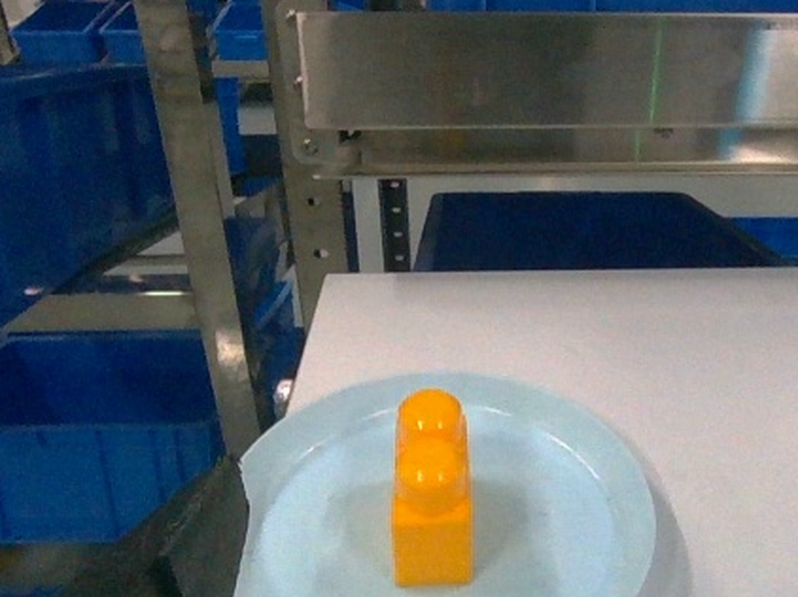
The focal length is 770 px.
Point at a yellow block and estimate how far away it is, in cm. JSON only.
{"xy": [430, 488], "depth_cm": 28.3}
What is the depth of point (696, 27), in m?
0.451
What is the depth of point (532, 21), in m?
0.445
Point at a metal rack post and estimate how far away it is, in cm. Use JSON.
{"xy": [199, 140], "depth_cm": 57.6}
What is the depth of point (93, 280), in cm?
69.1
